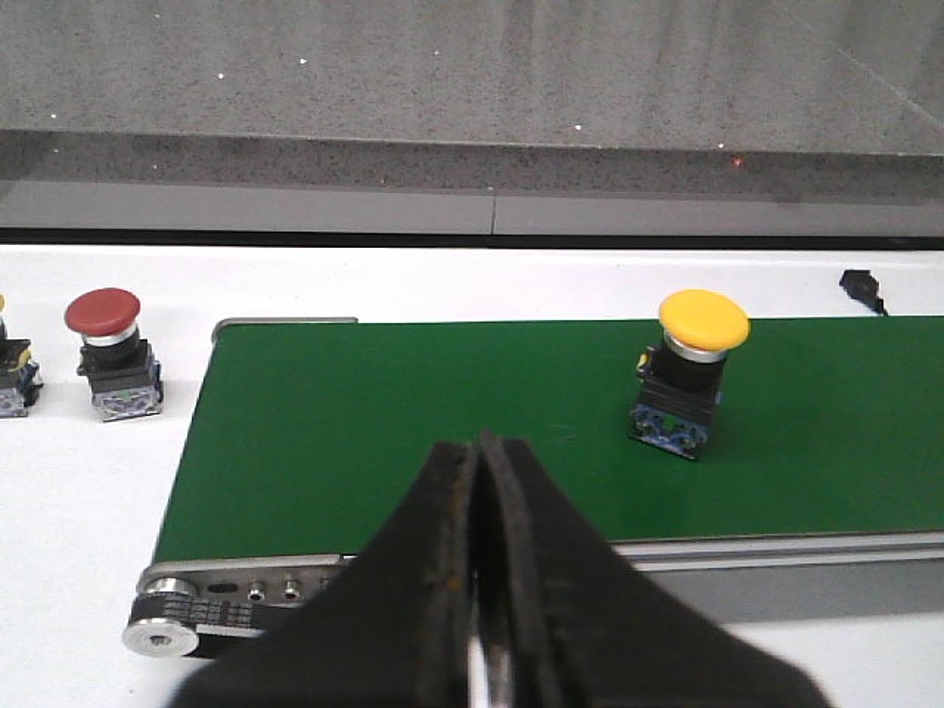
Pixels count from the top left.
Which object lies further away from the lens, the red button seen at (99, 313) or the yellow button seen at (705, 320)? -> Comparing the yellow button seen at (705, 320) and the red button seen at (99, 313), the more distant object is the red button.
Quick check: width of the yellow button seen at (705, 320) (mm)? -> In reality, the yellow button seen at (705, 320) is 38 millimetres wide.
